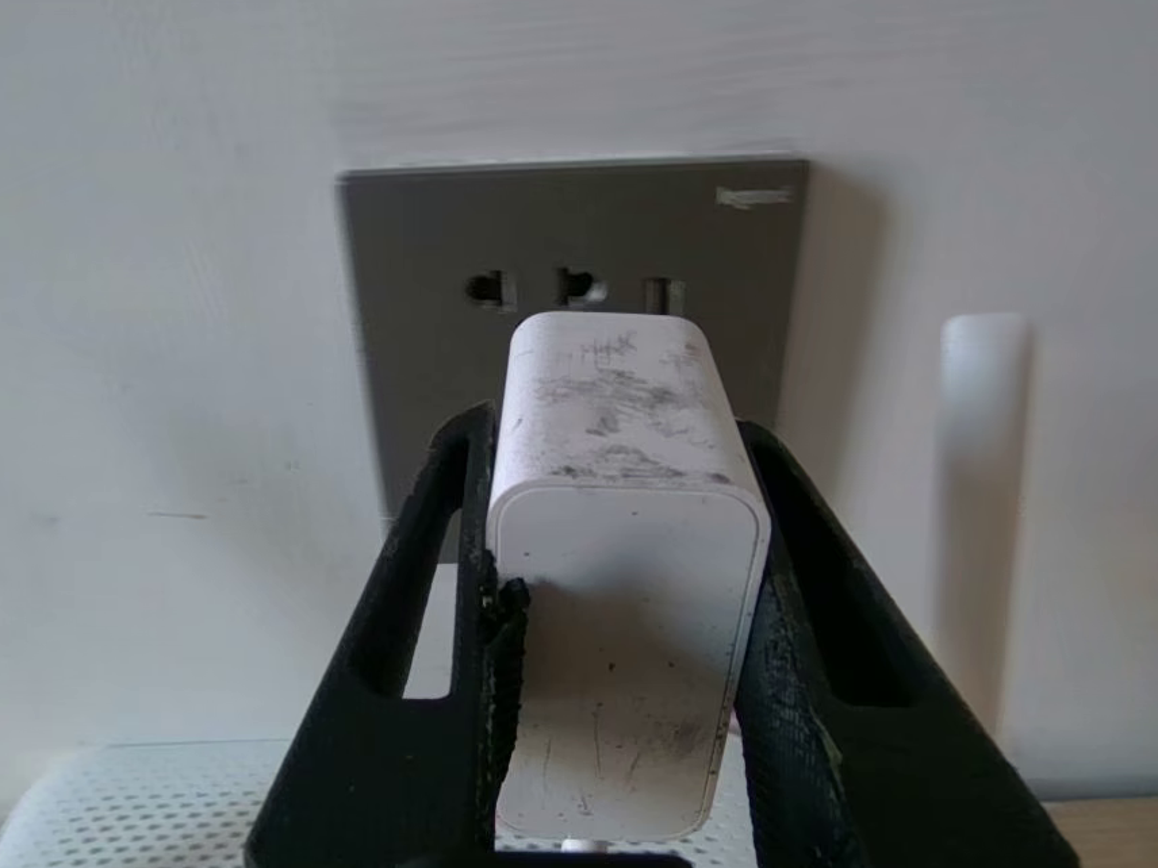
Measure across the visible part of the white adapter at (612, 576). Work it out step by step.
Physical size ≈ 2.8 cm
Opposite edges: (500, 571), (759, 583)
Size in pixels = √((759 - 500)² + (583 - 571)²) = 259 px
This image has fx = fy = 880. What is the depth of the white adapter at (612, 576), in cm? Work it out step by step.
Distance = focal length × physical size / size in pixels = 880 × 2.8 / 259 = 9.5 cm
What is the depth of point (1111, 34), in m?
0.160
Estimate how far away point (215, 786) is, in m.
0.226
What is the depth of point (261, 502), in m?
0.202
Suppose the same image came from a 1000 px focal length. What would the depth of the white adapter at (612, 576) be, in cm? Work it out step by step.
Distance = focal length × physical size / size in pixels = 1000 × 2.8 / 259 = 10.8 cm
